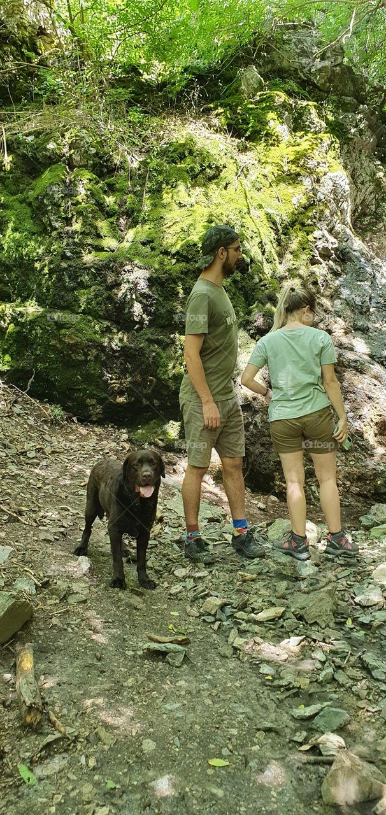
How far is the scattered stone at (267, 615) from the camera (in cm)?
339.1
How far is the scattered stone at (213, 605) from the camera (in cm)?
354.2
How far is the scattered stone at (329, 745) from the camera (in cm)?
223.6
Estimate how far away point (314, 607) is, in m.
3.38
